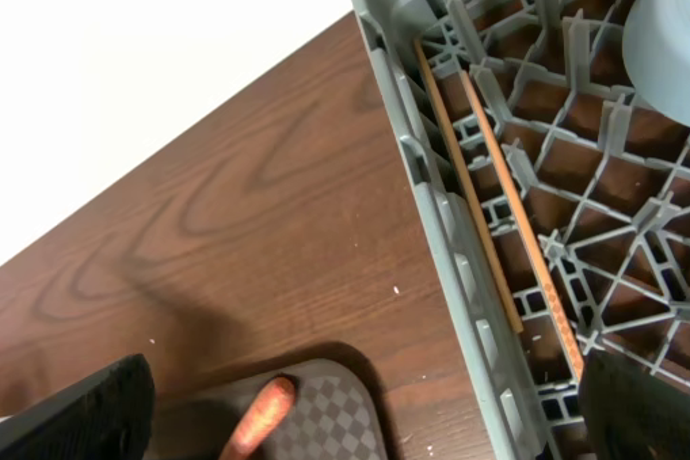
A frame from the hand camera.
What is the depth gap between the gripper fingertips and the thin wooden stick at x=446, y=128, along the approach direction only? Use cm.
26.4 cm

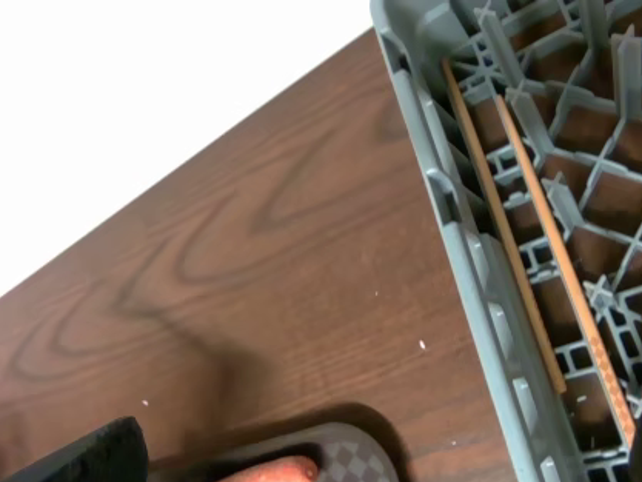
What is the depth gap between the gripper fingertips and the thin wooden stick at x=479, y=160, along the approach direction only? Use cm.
26.3 cm

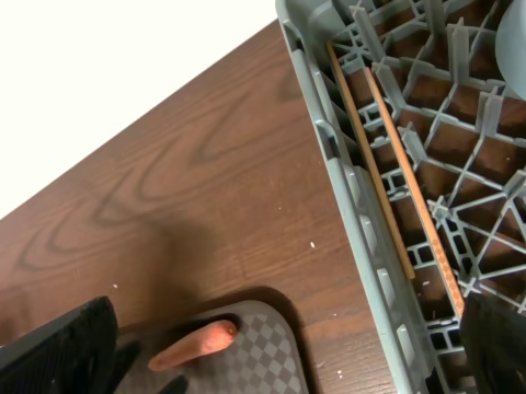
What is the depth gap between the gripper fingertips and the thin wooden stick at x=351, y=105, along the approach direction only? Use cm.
26.9 cm

